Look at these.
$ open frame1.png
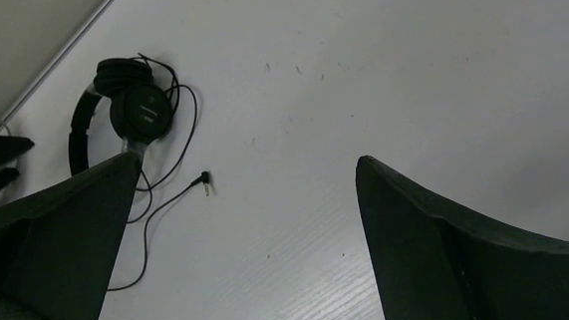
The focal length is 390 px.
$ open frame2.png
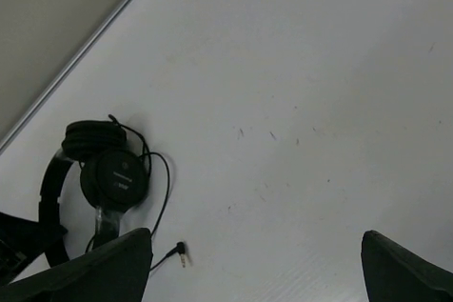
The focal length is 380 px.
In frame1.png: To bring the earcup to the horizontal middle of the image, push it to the right.
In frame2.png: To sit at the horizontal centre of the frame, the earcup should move right.
